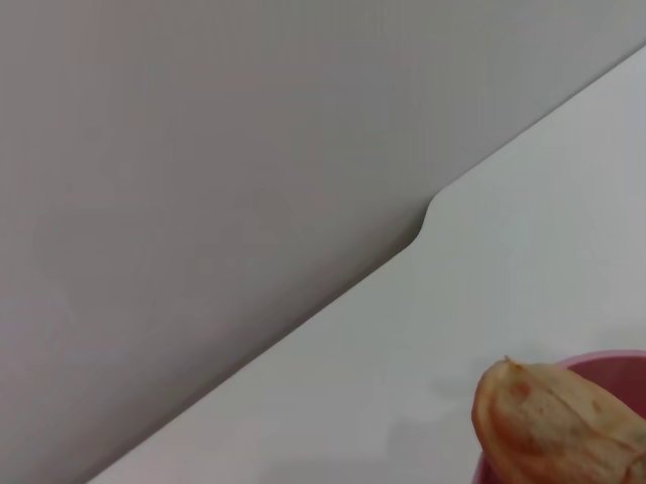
Can you see whether the spot at pixel (252, 354) or the spot at pixel (47, 168) is farther from the camera? Format: JSON -> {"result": "spot at pixel (252, 354)"}
In this picture, how far from the camera is the spot at pixel (538, 272)? Use cm. Format: JSON -> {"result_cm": 42.5}
I want to know how far the spot at pixel (252, 354) is from the spot at pixel (78, 120). Use cm. Format: JSON -> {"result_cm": 22.9}
please estimate depth for the spot at pixel (391, 356)
Use cm. Format: JSON -> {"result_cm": 39.7}
Who is nearer to the camera, the spot at pixel (621, 86) or the spot at pixel (78, 120)? Format: JSON -> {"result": "spot at pixel (78, 120)"}
Depth to the spot at pixel (596, 33), please. Use cm. Format: JSON -> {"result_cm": 51.0}
